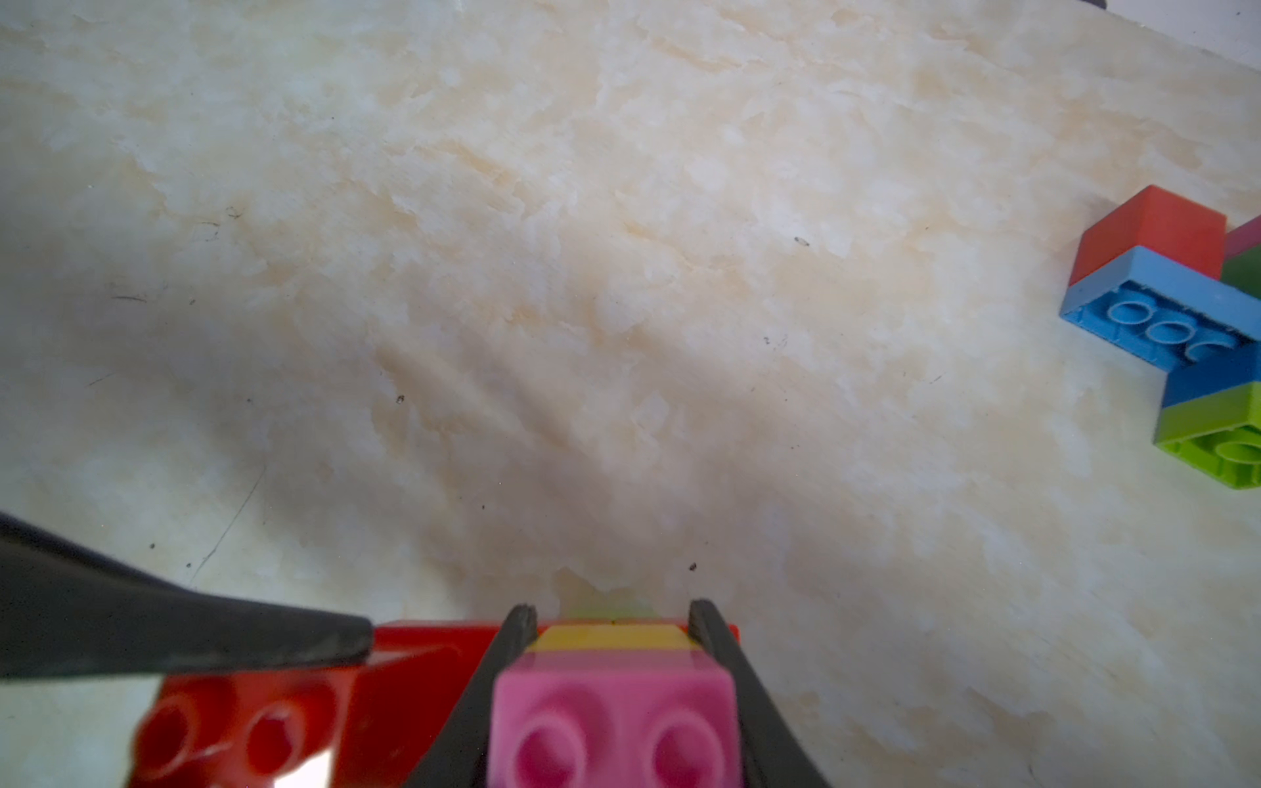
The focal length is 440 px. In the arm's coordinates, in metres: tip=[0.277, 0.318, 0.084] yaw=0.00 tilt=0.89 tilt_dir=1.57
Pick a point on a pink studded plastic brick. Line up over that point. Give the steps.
Pink studded plastic brick: pixel (597, 718)
Going straight down, the gripper lands at: (617, 631)
Offset right in the picture ≈ -0.003 m
Offset up in the picture ≈ -0.007 m
Picture right, in the arm's axes = (cos(yaw), sin(yaw)) = (cos(0.00), sin(0.00)) = (1.000, 0.000)
Picture up, in the arm's axes = (-sin(yaw), cos(yaw)) = (0.000, 1.000)
Move = offset right * picture right + offset up * picture up = -0.003 * (1.000, 0.000) + (-0.007) * (0.000, 1.000) = (-0.003, -0.007) m
Goal = tip + move = (0.277, 0.318) + (-0.003, -0.007) = (0.274, 0.311) m
Distance to move = sqrt((-0.003)^2 + (-0.007)^2) = 0.008 m
Lined up before the move (within 0.02 m)? 0.008 < 0.02, so yes
